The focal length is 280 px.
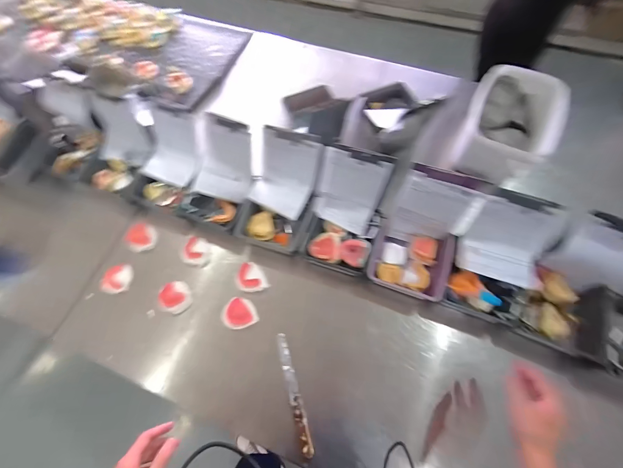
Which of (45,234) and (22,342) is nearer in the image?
(45,234)

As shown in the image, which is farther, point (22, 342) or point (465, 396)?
point (22, 342)

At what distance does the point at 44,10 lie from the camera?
3.717ft

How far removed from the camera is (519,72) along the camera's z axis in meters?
0.767

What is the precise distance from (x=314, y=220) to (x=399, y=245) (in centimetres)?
22.6

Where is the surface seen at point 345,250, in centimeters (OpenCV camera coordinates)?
(8.2, 4.0, 69.3)

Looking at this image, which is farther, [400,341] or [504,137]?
[504,137]

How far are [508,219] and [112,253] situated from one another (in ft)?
3.236

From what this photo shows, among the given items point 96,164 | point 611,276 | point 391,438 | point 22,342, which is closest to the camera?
point 391,438

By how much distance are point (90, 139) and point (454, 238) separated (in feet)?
3.410

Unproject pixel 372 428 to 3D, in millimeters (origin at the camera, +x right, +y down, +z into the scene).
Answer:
(134, 430, 630)

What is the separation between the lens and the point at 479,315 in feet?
2.109

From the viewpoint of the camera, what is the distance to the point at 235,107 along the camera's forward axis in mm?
967

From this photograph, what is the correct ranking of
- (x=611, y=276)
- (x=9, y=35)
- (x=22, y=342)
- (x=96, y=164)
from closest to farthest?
1. (x=611, y=276)
2. (x=96, y=164)
3. (x=9, y=35)
4. (x=22, y=342)

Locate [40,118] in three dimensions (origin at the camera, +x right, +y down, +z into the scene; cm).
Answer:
(-79.9, -34.0, 82.3)

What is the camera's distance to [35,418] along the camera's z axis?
4.778ft

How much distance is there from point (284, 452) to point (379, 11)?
2.898 meters

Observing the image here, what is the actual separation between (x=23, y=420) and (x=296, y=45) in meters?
2.237

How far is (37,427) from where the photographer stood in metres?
1.454

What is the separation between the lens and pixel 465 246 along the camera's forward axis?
69.4 centimetres

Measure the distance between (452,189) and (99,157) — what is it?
0.954m

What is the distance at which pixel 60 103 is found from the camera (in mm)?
759

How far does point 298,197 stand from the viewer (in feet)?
2.374
